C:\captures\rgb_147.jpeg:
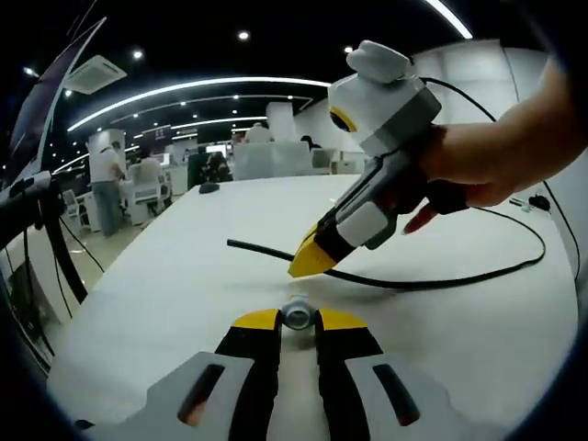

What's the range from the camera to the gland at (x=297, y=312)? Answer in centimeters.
Approximately 11.1 cm.
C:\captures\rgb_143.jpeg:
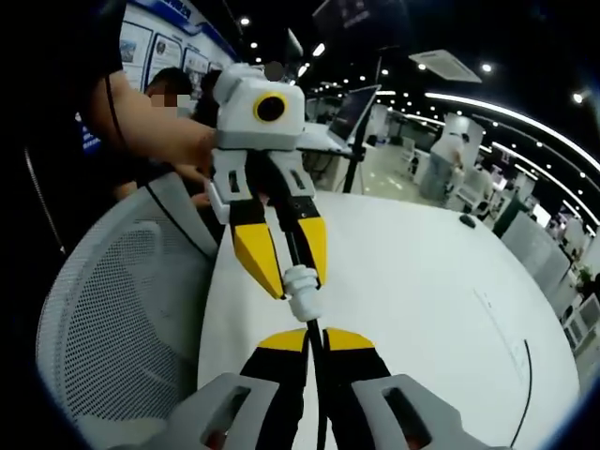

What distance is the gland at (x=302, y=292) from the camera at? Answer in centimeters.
Approximately 11.0 cm.
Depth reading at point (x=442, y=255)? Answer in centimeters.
Approximately 46.1 cm.
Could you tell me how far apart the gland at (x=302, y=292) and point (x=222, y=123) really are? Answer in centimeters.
Approximately 14.4 cm.
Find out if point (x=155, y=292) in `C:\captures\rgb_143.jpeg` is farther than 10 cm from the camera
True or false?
True.
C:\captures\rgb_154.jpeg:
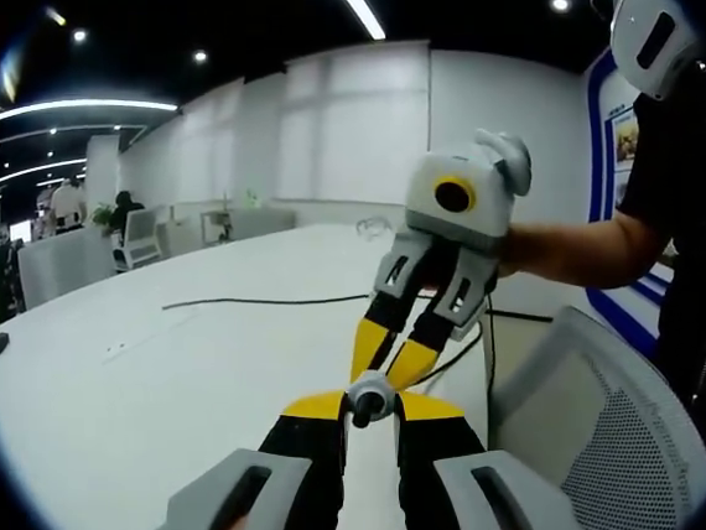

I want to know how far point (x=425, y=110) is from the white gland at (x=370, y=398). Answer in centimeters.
Approximately 275.8 cm.
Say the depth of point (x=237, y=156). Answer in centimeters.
Approximately 317.1 cm.
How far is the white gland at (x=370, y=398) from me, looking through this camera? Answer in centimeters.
Approximately 10.7 cm.
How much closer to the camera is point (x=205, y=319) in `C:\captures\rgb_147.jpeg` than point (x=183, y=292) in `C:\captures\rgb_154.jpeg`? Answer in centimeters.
48.1 cm.
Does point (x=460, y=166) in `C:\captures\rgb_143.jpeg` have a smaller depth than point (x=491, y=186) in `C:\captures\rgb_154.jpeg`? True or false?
False.
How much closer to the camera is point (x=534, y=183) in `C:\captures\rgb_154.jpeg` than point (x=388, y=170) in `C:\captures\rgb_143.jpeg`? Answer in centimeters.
250.1 cm.
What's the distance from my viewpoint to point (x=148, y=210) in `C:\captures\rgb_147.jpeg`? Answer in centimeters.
Approximately 253.1 cm.
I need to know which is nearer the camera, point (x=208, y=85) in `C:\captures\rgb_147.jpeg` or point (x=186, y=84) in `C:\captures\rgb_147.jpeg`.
Point (x=186, y=84) in `C:\captures\rgb_147.jpeg`.
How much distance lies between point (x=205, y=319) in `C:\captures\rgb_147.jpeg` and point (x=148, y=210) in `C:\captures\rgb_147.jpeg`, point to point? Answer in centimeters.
Approximately 340.0 cm.
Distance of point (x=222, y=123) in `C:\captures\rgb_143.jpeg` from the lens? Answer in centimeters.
Approximately 13.6 cm.
